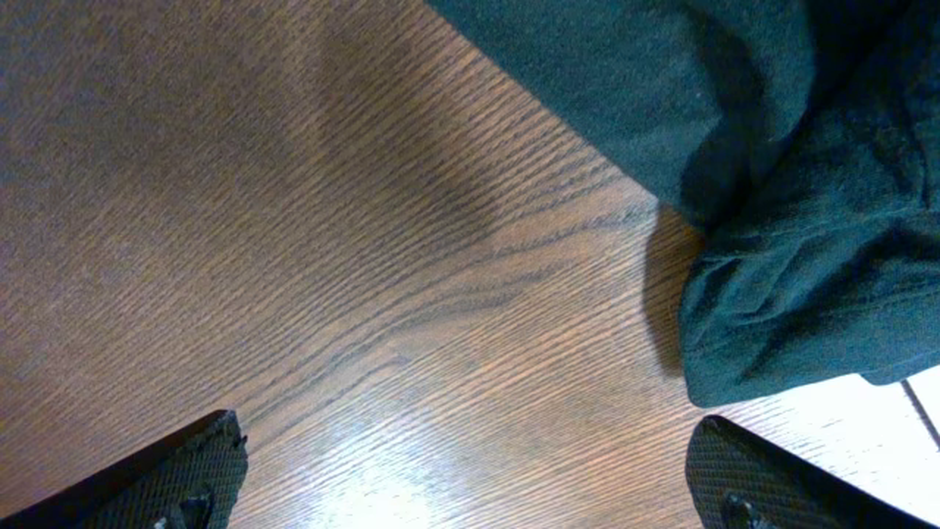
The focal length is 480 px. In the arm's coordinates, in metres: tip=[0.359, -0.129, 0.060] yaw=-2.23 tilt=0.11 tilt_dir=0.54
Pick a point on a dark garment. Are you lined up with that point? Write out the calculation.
Dark garment: pixel (758, 103)
Where the gripper would land: (488, 289)
Offset right in the image: about 0.064 m
Offset up in the image: about 0.061 m
Image right, in the arm's axes = (cos(yaw), sin(yaw)) = (cos(-2.23), sin(-2.23)) = (-0.612, -0.790)
Image up, in the arm's axes = (-sin(yaw), cos(yaw)) = (0.790, -0.612)
Move = offset right * image right + offset up * image up = 0.064 * (-0.612, -0.790) + 0.061 * (0.790, -0.612) = (0.009, -0.088) m
New position = tip + move = (0.359, -0.129) + (0.009, -0.088) = (0.368, -0.217) m
Distance to move = sqrt(0.009^2 + (-0.088)^2) = 0.088 m
Lined up (within 0.02 m)? 0.088 >= 0.02, so no
